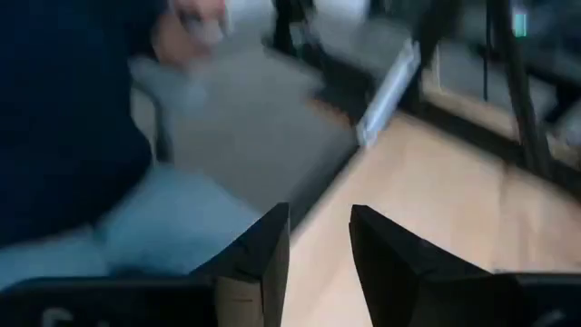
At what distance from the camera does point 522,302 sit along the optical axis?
0.119 ft

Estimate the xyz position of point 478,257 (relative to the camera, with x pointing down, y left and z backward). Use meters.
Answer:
(0.104, -0.201, -0.323)

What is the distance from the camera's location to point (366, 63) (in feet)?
1.725

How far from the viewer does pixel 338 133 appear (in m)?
0.433

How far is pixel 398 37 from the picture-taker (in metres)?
0.454

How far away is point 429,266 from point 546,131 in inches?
25.04

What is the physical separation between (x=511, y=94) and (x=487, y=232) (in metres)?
0.194

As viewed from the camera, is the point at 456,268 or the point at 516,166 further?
the point at 516,166

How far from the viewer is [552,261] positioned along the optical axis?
33.6 centimetres

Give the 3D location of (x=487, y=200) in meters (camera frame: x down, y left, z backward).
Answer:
(0.050, -0.252, -0.388)

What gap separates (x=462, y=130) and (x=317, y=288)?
1.167 feet

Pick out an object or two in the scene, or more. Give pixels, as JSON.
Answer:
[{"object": "seated person", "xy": [82, 155]}]

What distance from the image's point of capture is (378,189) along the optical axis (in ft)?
1.207

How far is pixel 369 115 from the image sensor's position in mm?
436

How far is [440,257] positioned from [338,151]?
344 millimetres

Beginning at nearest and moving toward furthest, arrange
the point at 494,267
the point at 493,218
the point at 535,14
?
the point at 494,267 < the point at 493,218 < the point at 535,14

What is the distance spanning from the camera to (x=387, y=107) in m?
0.433

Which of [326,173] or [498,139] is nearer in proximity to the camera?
[326,173]
